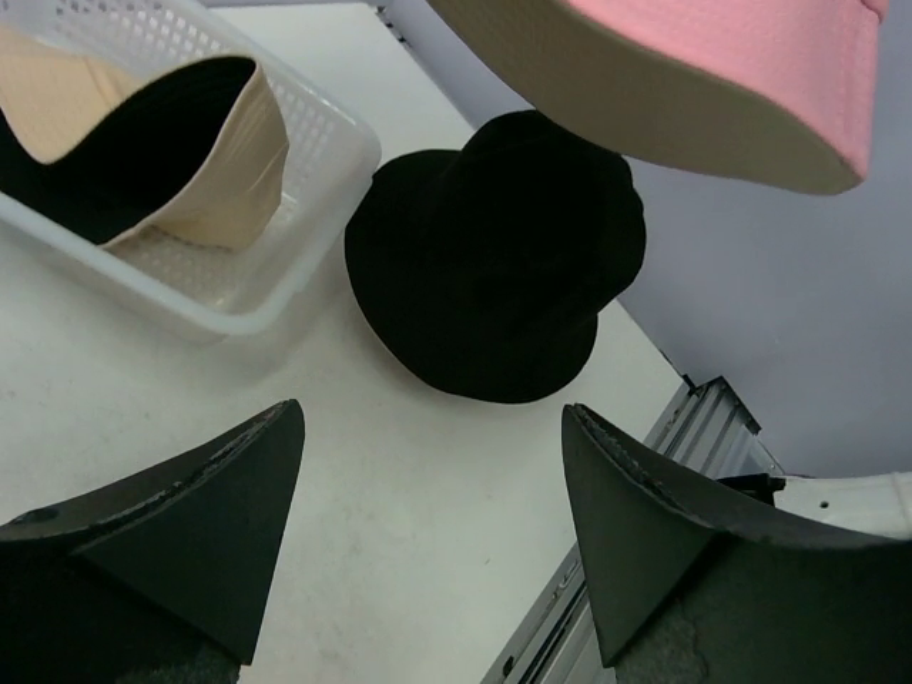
Identify which of the pink hat at (733, 89) and the black hat at (489, 250) is closer to the gripper's fingertips.

The pink hat

Across the image, toward the white basket at (331, 171), which way does the pink hat at (733, 89) need to go? Left or right?

Left

When the white basket at (331, 171) is moved over to the pink hat at (733, 89), does it end up farther from the camera or closer to it?

Closer

